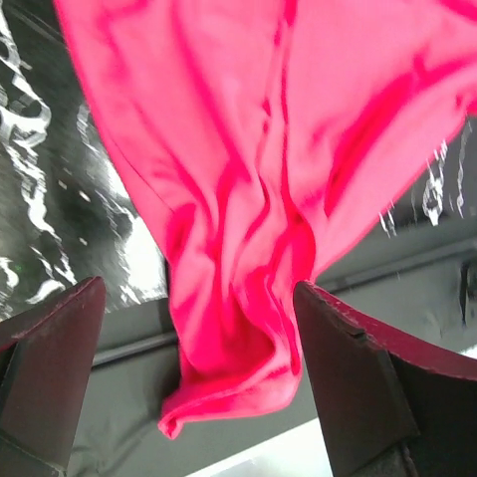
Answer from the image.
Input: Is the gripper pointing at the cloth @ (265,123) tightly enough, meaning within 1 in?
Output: no
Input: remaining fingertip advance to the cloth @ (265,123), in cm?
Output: About 16.9 cm.
